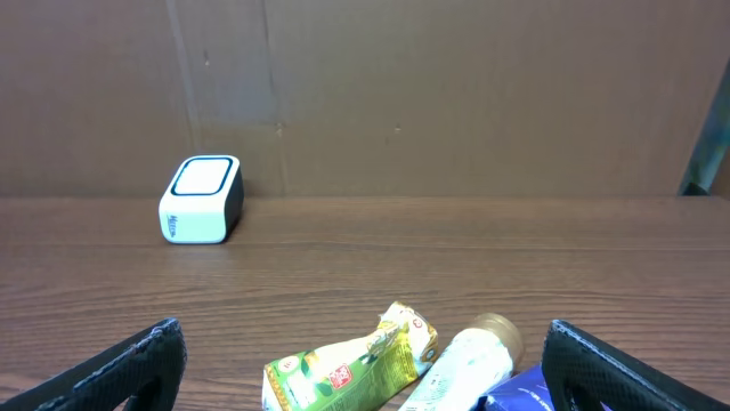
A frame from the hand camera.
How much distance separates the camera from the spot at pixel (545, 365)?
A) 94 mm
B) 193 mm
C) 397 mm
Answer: A
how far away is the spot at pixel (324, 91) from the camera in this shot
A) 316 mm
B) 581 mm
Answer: B
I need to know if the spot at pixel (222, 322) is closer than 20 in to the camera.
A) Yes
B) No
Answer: A
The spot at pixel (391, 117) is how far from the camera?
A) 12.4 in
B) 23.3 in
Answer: B
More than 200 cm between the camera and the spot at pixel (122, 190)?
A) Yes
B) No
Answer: B
